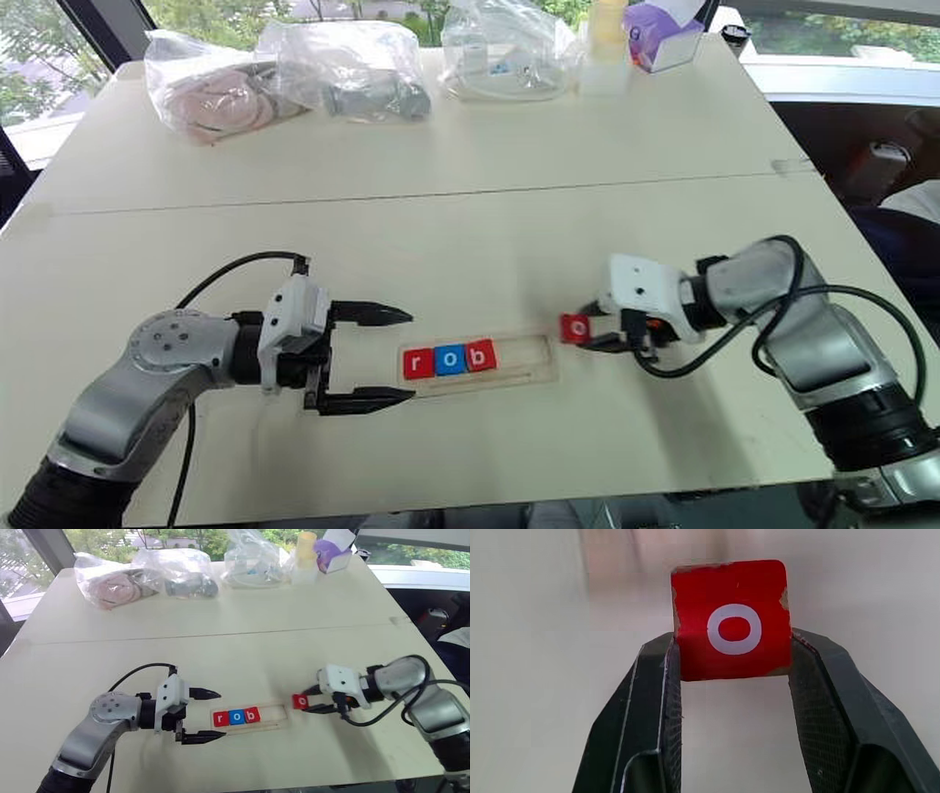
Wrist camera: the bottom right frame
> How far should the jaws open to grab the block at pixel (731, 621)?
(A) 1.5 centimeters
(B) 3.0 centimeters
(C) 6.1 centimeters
(B) 3.0 centimeters
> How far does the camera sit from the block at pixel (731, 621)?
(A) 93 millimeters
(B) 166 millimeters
(A) 93 millimeters
